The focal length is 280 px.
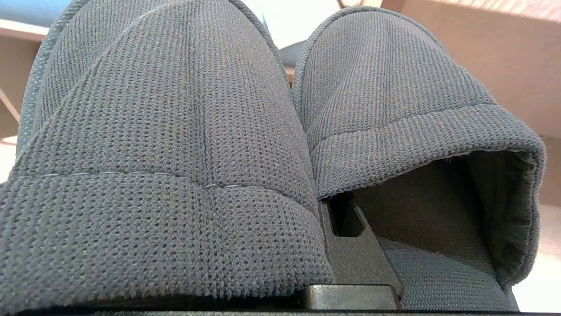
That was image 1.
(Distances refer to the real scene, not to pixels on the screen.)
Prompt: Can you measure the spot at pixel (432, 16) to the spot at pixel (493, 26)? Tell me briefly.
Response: I'd say 8.0 in.

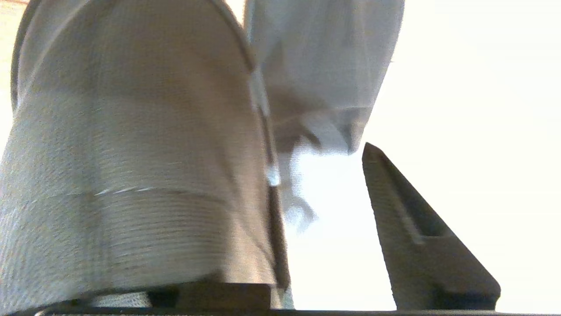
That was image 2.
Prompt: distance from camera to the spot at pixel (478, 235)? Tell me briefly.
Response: It's about 10.9 in away.

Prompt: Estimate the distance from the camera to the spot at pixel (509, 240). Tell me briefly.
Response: Approximately 11.2 in.

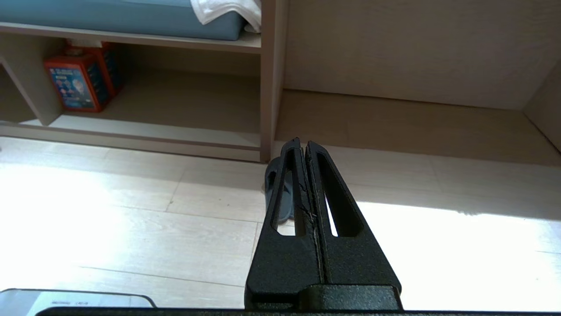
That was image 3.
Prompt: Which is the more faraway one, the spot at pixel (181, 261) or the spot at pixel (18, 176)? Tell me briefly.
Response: The spot at pixel (18, 176) lies farther out.

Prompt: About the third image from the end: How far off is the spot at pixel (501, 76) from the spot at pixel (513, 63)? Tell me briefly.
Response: Around 2.2 in.

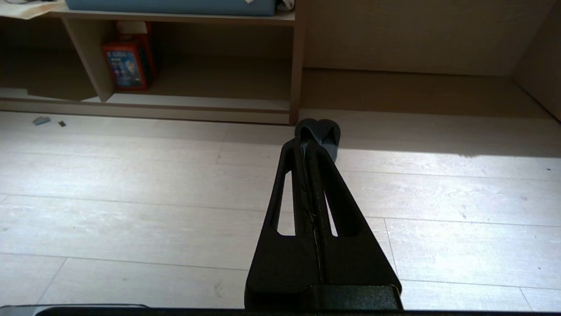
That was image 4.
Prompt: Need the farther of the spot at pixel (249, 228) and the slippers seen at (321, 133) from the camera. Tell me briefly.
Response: It would be the slippers seen at (321, 133).

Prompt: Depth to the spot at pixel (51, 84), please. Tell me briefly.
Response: I'd estimate 50.6 in.

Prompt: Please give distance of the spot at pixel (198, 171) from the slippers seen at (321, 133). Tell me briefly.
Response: Best guess: 19.4 in.

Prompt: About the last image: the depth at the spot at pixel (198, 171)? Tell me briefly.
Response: About 40.1 in.

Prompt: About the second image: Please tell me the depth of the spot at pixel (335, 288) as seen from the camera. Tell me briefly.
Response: Close to 11.3 in.

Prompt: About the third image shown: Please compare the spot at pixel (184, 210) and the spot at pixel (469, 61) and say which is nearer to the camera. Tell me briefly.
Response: The spot at pixel (184, 210) is nearer.

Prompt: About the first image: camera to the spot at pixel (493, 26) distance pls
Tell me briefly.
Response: About 36.6 in.

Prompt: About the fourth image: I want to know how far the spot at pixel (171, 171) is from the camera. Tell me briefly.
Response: 40.1 in from the camera.

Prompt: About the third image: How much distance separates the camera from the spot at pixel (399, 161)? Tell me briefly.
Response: Around 42.4 in.

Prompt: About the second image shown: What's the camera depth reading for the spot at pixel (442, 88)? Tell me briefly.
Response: 8.7 in, roughly.

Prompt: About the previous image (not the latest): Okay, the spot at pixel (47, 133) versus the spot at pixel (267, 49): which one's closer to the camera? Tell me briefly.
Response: Closer: the spot at pixel (267, 49)

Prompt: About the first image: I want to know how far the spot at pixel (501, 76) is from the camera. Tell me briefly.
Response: 41.7 in from the camera.

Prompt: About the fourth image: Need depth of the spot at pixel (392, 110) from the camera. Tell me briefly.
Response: It's about 51.2 in away.

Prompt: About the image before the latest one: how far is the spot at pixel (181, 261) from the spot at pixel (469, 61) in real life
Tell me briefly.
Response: 54.3 in or so.

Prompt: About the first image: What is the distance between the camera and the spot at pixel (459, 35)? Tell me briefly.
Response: 38.0 in.

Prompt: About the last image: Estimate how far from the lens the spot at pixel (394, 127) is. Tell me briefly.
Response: 47.9 in.

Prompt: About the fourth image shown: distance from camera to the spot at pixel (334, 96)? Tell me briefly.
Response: 54.3 in, roughly.

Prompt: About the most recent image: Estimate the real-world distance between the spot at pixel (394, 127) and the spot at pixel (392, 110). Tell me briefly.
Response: Estimated: 4.8 in.

